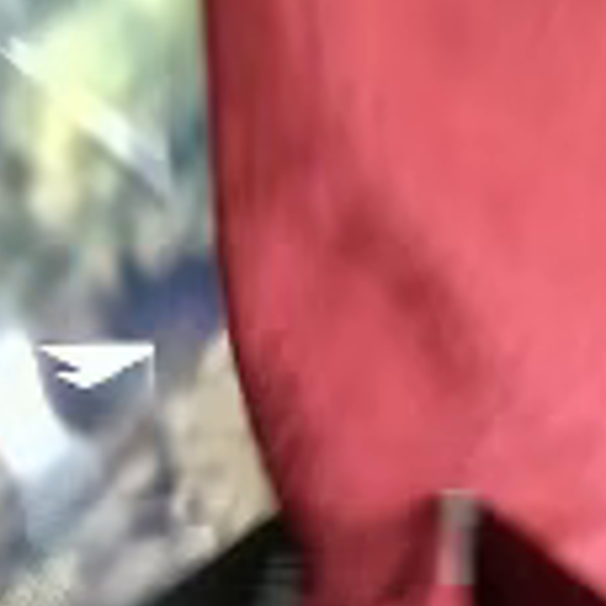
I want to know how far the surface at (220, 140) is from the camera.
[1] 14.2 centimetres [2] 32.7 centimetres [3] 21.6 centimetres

1

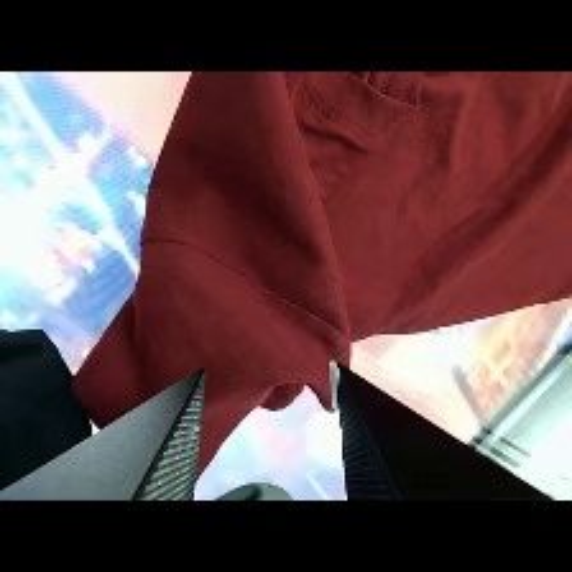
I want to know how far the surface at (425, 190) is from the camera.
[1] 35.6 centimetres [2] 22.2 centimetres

1

